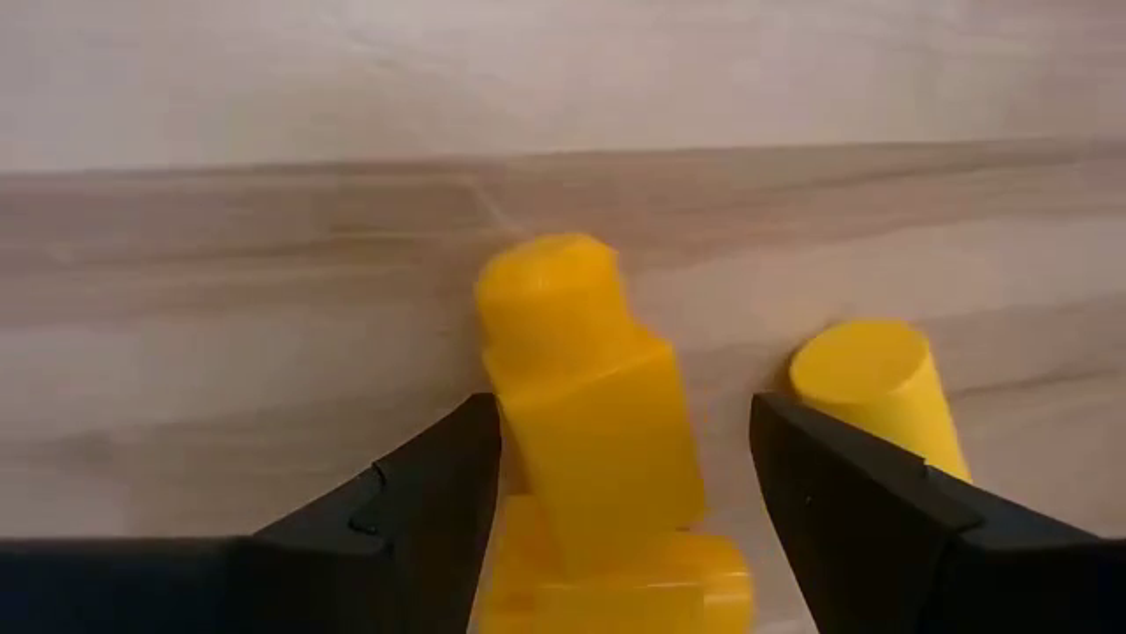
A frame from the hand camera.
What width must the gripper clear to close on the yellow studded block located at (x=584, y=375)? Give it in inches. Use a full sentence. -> The physical width of the yellow studded block located at (x=584, y=375) comes out to 1.2 inches.
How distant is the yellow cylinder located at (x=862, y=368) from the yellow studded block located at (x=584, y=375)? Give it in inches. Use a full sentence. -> The Euclidean distance from the yellow studded block located at (x=584, y=375) to the yellow cylinder located at (x=862, y=368) measures 2.9 inches.
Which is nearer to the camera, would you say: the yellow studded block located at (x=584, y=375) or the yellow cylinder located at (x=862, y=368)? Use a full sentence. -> Of the yellow studded block located at (x=584, y=375) and the yellow cylinder located at (x=862, y=368), nearest the camera position is the yellow studded block.
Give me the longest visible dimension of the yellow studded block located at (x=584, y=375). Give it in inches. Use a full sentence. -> In the real world, the longest dimension of the yellow studded block located at (x=584, y=375) is about 2.4 inches.
